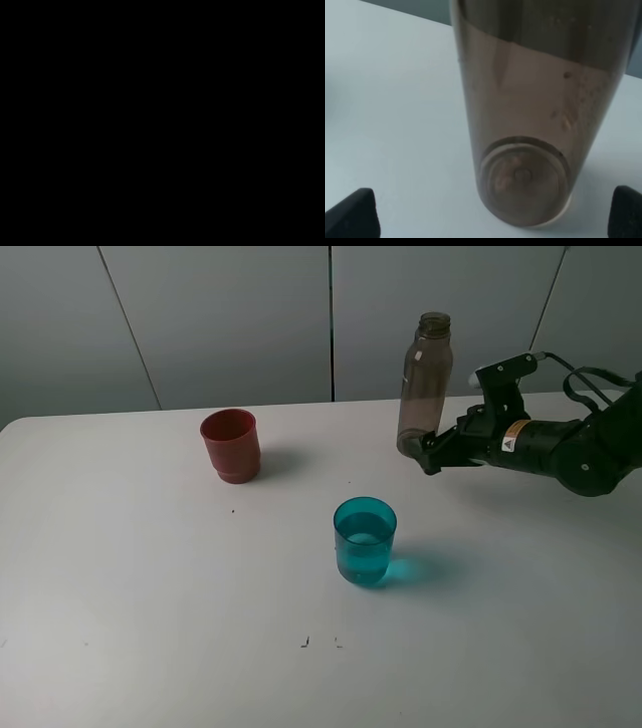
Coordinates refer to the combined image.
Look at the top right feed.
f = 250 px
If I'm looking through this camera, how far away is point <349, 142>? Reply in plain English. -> I'd say 19.4 cm.
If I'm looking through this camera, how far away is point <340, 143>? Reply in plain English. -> I'd say 19.3 cm.
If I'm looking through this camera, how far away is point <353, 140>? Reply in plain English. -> I'd say 19.4 cm.
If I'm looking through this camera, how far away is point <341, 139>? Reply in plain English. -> I'd say 19.5 cm.
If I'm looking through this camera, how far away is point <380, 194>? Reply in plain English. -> I'd say 17.0 cm.
